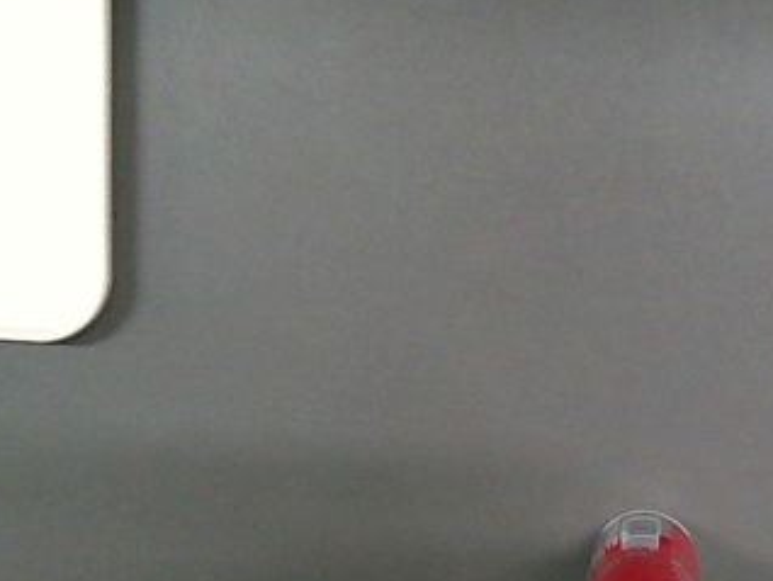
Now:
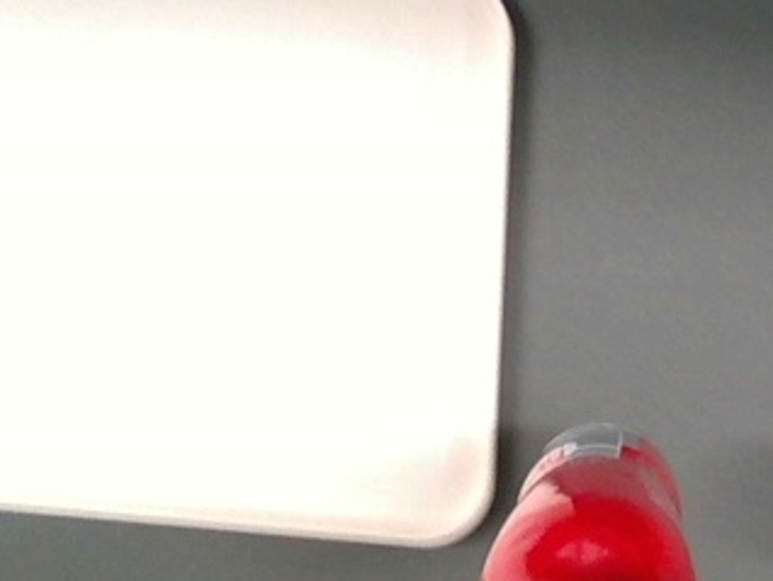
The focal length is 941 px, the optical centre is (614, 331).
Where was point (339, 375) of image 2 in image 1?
out of view
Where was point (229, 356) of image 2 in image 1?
out of view
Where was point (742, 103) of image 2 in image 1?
out of view
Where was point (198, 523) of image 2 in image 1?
out of view
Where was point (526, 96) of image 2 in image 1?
out of view
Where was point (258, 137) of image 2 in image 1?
out of view
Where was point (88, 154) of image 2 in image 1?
out of view
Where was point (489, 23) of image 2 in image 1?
out of view
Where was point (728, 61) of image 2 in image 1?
out of view
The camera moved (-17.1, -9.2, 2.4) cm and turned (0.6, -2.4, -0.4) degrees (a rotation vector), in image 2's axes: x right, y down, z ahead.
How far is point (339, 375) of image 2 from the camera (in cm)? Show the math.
In image 1: out of view, so can't triangulate
Estimated depth: about 44.7 cm
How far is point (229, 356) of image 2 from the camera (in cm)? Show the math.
In image 1: out of view, so can't triangulate
Estimated depth: about 45.0 cm
